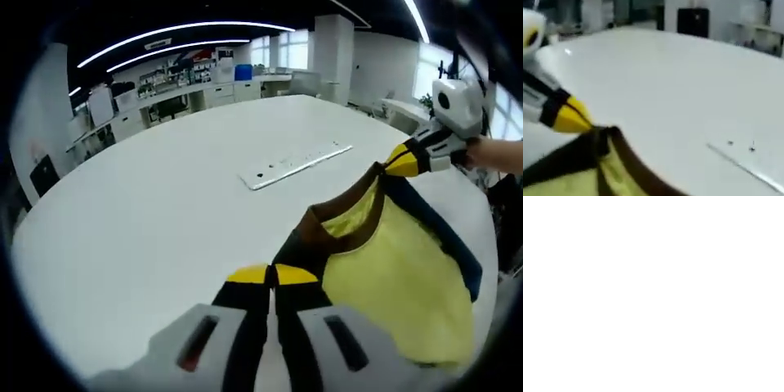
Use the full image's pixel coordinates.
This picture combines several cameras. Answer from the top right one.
### How far does the camera sit from the surface at (752, 0)? Use a full sentence.
Relative to the camera, the surface at (752, 0) sits at a depth of 2.66m.

### What's the camera's distance to the surface at (723, 15)? Use a full sentence.
The surface at (723, 15) lies at roughly 2.51m from the camera.

### am i right that the surface at (617, 38) is further from camera than the surface at (748, 6)
no

### From the camera, how far is the surface at (531, 96)? Use a full sentence.
The camera's distance to the surface at (531, 96) comes out to 0.22m.

### Is the surface at (613, 53) or the surface at (715, 66) the nearer one? Use a full sentence.
In this photo, of the surface at (613, 53) and the surface at (715, 66), the one closer to the camera is the surface at (715, 66).

